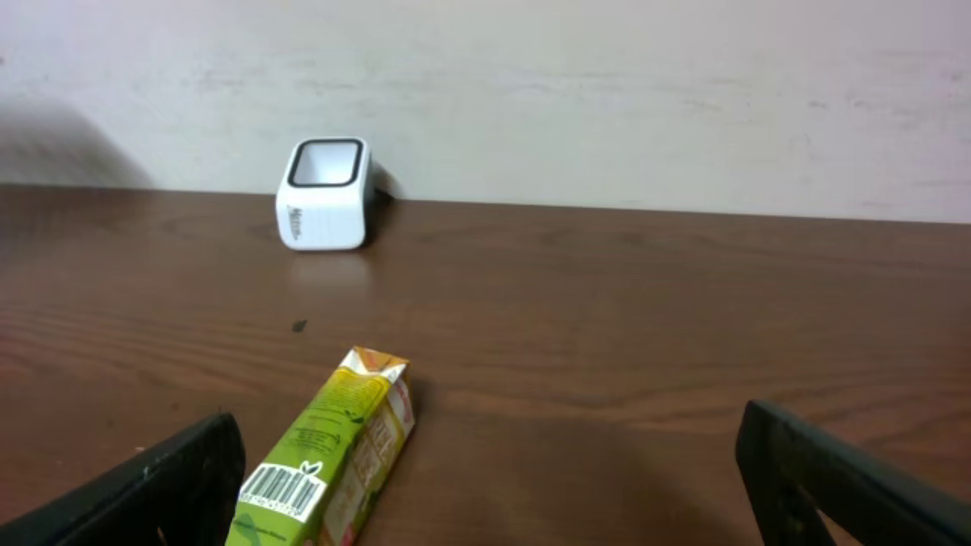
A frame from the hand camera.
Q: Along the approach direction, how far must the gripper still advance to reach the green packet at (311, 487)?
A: Close to 8.0 centimetres.
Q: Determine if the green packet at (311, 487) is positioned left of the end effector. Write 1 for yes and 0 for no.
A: 1
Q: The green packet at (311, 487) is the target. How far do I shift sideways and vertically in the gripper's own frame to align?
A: You'd move 7.3 centimetres left and 10.1 centimetres down.
